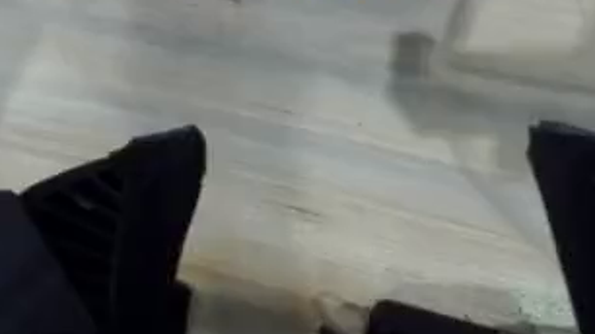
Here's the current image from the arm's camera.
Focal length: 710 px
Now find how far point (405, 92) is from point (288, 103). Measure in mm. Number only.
73

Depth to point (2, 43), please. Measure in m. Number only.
0.488

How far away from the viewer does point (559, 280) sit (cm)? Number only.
41.6

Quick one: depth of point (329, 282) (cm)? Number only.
46.5

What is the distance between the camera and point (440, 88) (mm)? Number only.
403

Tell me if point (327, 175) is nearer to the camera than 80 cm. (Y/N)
Y.

